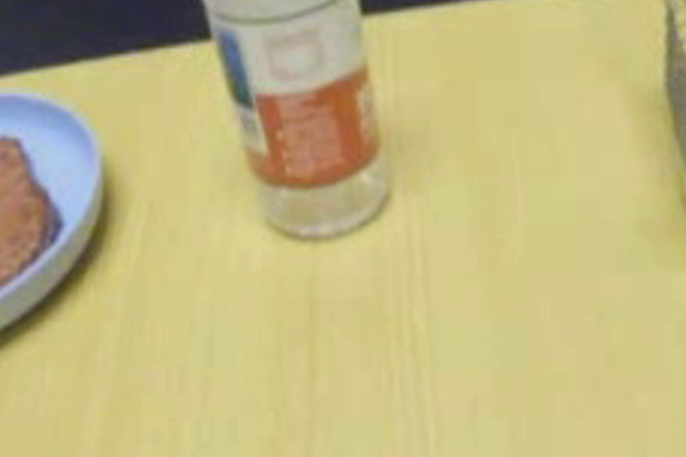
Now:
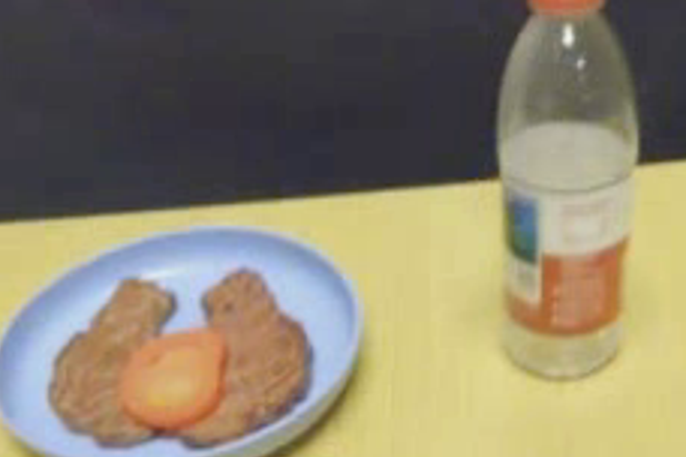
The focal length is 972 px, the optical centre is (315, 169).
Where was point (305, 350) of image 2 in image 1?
[49, 217]
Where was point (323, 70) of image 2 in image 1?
out of view
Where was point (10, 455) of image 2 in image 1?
out of view
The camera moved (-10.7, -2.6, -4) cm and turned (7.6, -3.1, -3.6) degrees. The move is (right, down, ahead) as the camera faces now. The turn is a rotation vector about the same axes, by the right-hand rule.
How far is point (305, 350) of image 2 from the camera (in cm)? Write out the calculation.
Same point in image 1: (49, 217)
Lens distortion: too large to triangulate
Estimated depth ≈ 51.0 cm
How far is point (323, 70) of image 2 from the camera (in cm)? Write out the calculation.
Same point in image 1: out of view, so can't triangulate
Estimated depth ≈ 76.4 cm
